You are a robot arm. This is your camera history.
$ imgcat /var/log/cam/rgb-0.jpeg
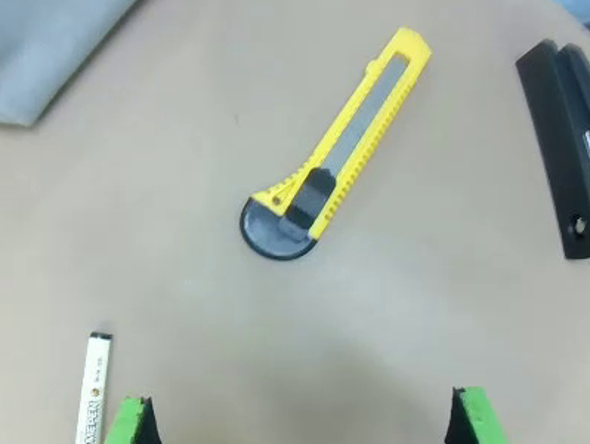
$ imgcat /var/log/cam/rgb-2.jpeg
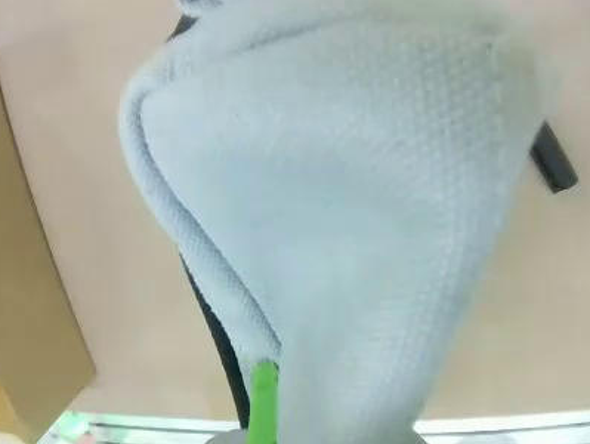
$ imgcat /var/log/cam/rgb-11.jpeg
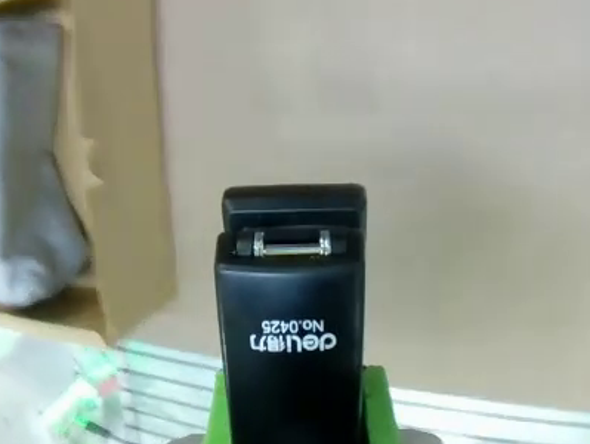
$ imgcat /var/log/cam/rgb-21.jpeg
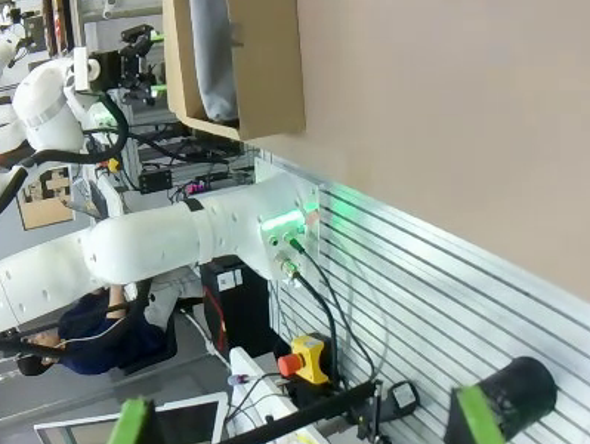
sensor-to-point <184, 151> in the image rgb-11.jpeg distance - 0.360 m
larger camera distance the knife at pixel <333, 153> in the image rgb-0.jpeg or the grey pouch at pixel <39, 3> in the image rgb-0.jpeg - the knife
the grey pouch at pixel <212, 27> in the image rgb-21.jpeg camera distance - 0.619 m
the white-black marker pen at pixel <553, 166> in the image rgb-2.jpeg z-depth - 0.239 m
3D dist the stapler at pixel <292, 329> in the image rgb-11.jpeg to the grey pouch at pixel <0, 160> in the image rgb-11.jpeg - 0.294 m
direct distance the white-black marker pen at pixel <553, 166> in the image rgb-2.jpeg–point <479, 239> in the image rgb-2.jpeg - 0.190 m
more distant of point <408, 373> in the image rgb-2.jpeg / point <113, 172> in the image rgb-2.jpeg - point <113, 172> in the image rgb-2.jpeg
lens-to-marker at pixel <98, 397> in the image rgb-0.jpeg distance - 0.225 m
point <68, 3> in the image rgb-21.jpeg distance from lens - 2.108 m
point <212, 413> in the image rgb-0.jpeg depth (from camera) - 0.232 m
